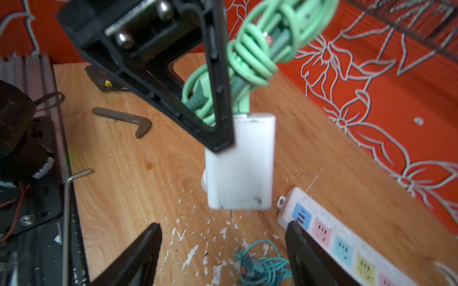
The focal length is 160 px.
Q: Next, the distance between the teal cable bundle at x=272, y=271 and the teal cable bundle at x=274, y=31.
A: Roughly 11.8 inches.
